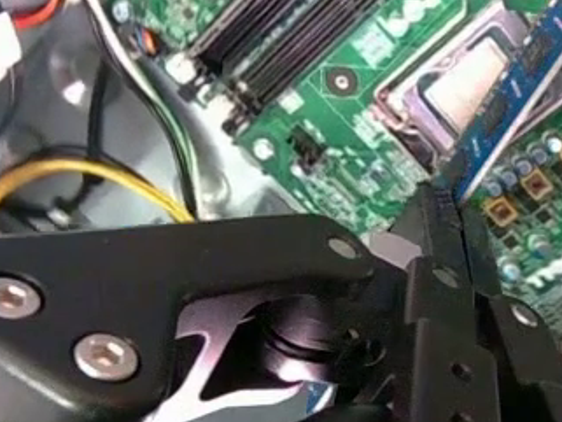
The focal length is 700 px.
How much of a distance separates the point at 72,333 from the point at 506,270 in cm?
24.6

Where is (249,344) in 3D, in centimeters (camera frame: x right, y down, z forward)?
(-0.5, 2.2, 11.5)

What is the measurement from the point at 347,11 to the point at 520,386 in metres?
0.184

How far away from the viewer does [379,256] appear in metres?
0.131

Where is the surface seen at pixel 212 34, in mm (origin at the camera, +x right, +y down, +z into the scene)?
(-24, -63, 264)

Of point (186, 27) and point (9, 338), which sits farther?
point (186, 27)

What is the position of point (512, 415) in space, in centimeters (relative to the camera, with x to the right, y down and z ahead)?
(3.6, 3.2, 10.2)

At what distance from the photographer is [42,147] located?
0.324 meters

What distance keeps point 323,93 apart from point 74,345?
213mm

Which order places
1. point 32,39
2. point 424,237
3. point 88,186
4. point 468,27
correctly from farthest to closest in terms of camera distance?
1. point 88,186
2. point 32,39
3. point 468,27
4. point 424,237

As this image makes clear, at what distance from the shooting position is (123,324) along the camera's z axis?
0.083m

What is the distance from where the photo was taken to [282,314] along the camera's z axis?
4.45 inches

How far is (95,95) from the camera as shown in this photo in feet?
1.006

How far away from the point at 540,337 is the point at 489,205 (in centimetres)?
16.5

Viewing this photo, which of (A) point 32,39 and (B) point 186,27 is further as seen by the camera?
(A) point 32,39

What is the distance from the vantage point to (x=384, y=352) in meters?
0.108

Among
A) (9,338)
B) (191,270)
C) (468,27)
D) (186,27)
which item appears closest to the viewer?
(9,338)

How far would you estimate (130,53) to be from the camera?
11.15 inches

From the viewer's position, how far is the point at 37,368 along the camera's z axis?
0.073 m

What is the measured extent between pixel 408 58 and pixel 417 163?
4.3 cm

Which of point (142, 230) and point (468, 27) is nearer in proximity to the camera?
point (142, 230)

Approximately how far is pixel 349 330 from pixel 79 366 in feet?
0.168

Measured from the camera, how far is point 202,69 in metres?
0.267
